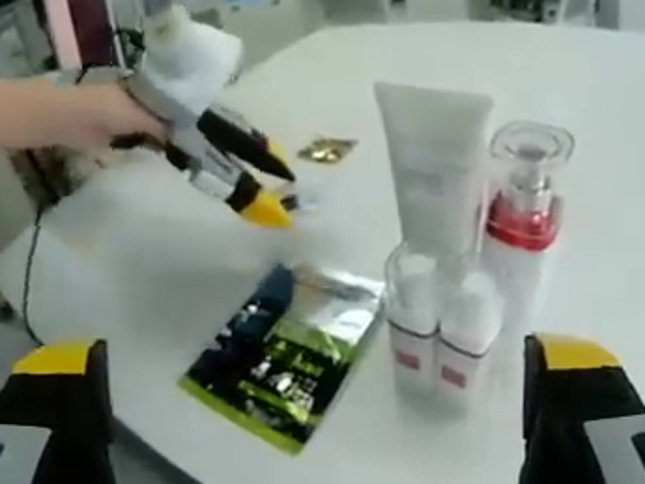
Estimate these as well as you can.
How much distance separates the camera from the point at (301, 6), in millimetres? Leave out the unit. 2272
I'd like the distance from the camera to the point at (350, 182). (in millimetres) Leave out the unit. 463
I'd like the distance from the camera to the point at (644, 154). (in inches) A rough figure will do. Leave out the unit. 15
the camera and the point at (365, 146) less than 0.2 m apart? No.
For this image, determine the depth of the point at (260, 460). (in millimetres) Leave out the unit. 238
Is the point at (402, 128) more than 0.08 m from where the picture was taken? Yes.
